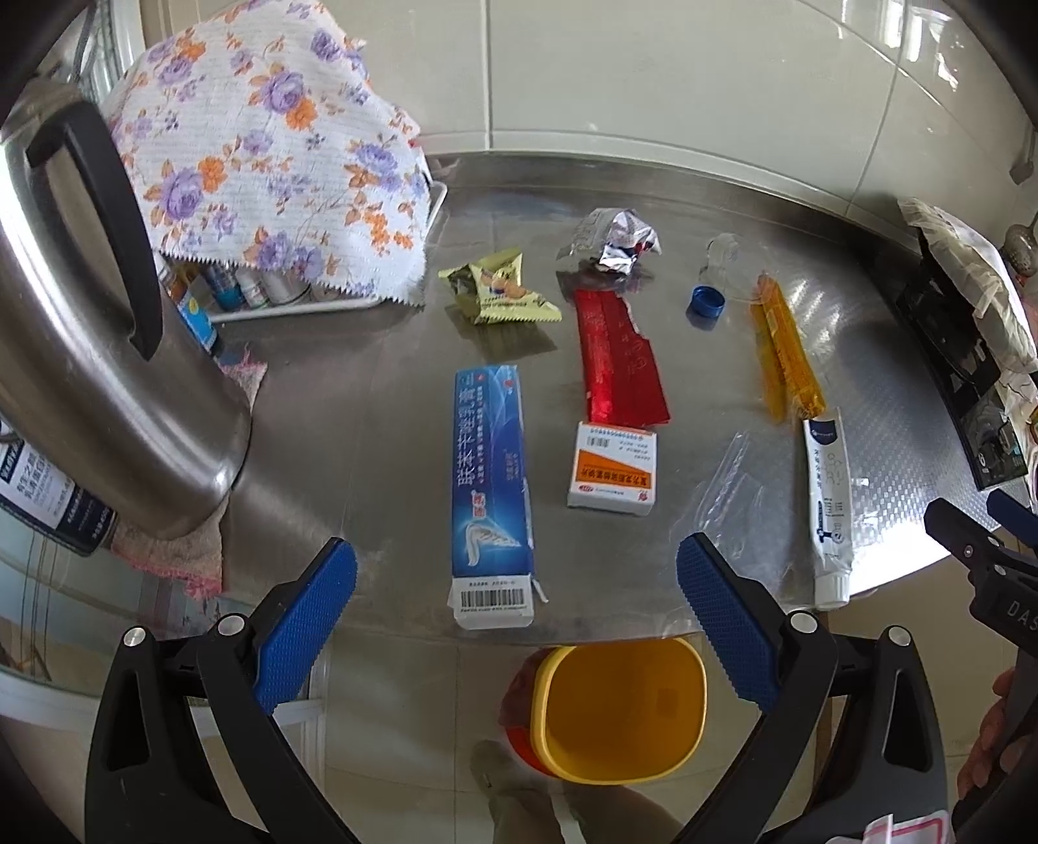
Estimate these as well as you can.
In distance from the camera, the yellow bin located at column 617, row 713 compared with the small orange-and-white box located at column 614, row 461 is farther.
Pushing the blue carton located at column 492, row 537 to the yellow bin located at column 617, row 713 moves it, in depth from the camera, farther
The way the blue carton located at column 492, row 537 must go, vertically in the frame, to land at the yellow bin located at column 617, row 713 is down.
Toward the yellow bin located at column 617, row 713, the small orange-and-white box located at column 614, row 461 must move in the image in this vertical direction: down.
